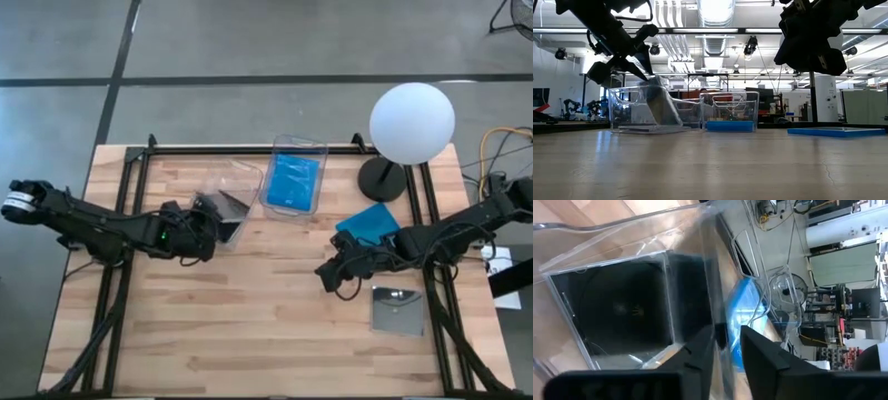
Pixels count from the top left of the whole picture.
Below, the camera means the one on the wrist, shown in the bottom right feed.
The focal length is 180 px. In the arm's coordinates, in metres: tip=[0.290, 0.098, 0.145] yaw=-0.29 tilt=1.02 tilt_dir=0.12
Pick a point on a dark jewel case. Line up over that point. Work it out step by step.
Dark jewel case: at (616, 307)
Where the gripper would land: (607, 319)
Offset right in the picture ≈ 0.010 m
Offset up in the picture ≈ 0.012 m
Picture right, in the arm's axes = (cos(yaw), sin(yaw)) = (cos(-0.29), sin(-0.29)) = (0.958, -0.286)
Picture up, in the arm's axes = (-sin(yaw), cos(yaw)) = (0.286, 0.958)
Move = offset right × picture right + offset up × picture up = 0.010 × (0.958, -0.286) + 0.012 × (0.286, 0.958) = (0.013, 0.009) m
New position = tip + move = (0.290, 0.098) + (0.013, 0.009) = (0.303, 0.107) m
Length of the move = √(0.013² + 0.009²) = 0.016 m
Lined up before moving (within 0.02 m)? 0.016 < 0.02, so yes
